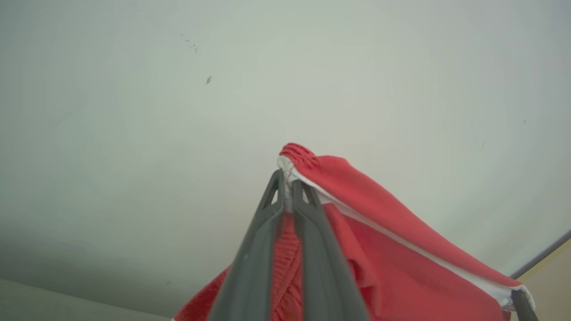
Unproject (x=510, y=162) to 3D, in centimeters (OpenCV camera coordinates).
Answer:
(52.5, -1.8, 48.1)

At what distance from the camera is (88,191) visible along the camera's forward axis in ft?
0.853

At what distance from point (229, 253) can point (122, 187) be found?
0.201 metres

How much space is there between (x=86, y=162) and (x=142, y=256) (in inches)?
6.70

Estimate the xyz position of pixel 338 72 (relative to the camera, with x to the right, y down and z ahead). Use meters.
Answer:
(0.069, -0.128, 0.278)

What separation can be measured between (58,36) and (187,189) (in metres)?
0.201

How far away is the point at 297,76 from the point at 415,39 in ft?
0.555

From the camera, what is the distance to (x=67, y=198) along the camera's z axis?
0.256 m

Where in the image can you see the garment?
(392,249)

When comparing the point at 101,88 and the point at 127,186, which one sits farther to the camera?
the point at 127,186

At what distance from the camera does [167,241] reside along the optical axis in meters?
0.331

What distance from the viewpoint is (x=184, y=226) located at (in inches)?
12.84

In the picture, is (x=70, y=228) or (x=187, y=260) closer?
(x=70, y=228)

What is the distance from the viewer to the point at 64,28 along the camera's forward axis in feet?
0.598

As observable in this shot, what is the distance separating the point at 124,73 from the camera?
0.702 feet

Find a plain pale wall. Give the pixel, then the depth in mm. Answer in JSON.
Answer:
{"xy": [178, 112], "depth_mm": 246}

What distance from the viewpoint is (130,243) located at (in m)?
0.313

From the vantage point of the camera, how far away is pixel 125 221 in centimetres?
29.4
